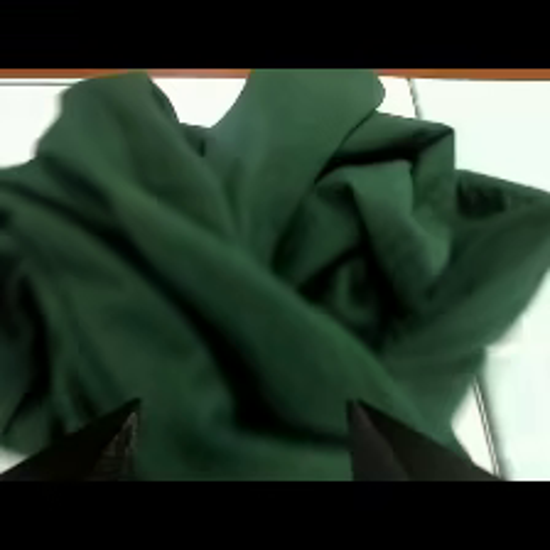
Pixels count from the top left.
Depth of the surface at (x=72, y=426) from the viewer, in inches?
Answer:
10 inches.
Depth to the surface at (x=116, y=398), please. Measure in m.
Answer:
0.26 meters.
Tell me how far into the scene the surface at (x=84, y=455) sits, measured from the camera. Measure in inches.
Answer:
6 inches.
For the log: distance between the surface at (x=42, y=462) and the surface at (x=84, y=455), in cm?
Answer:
1 centimeter.
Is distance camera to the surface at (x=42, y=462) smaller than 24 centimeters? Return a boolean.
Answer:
True
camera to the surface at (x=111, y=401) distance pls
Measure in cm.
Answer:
26 centimeters.
